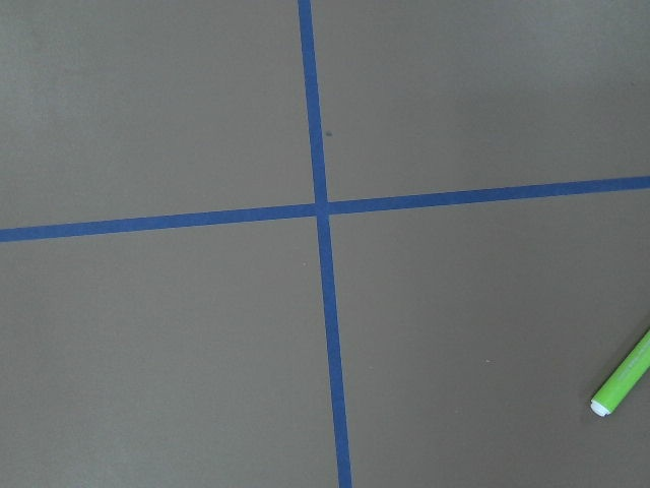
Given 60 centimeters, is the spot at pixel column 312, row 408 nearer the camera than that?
yes
